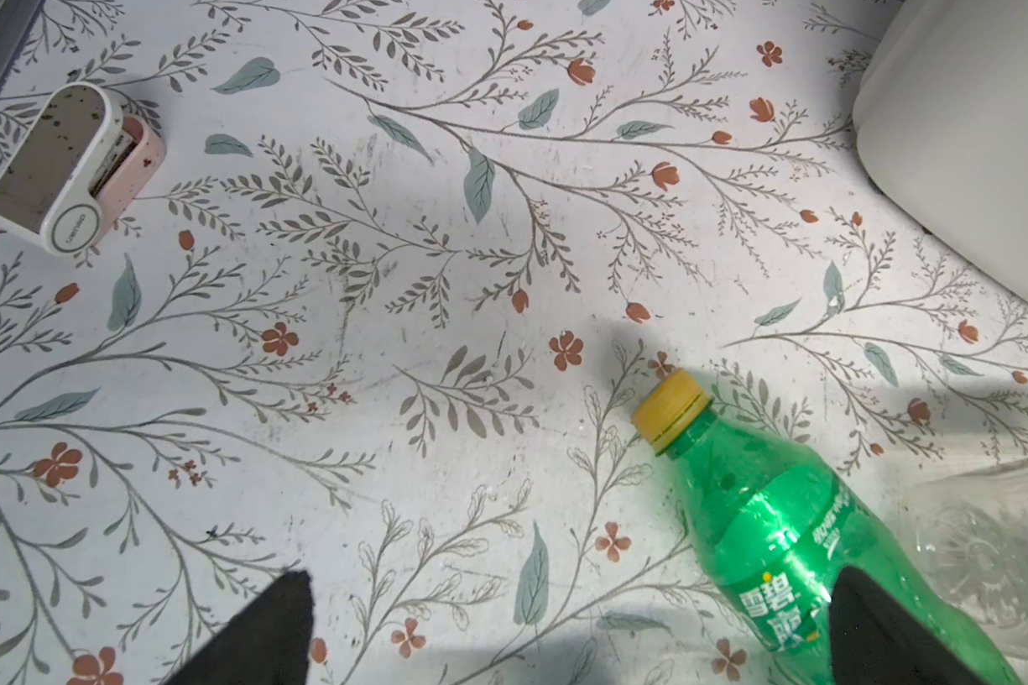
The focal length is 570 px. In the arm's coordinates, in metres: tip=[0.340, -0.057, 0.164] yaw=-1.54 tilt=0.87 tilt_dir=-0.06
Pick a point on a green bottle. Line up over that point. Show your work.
Green bottle: pixel (782, 525)
Where the gripper would land: (524, 565)
Error right in the picture ≈ 0.085 m
Error up in the picture ≈ 0.012 m
Picture right, in the arm's axes = (cos(yaw), sin(yaw)) = (cos(-1.54), sin(-1.54)) = (0.031, -1.000)
Picture up, in the arm's axes = (-sin(yaw), cos(yaw)) = (1.000, 0.031)
Move = error right × picture right + error up × picture up = 0.085 × (0.031, -1.000) + 0.012 × (1.000, 0.031) = (0.015, -0.085) m
New position = tip + move = (0.340, -0.057) + (0.015, -0.085) = (0.355, -0.142) m
Length of the move = √(0.015² + (-0.085)²) = 0.086 m
Lined up to begin with (within 0.02 m)? 0.086 ≥ 0.02, so no
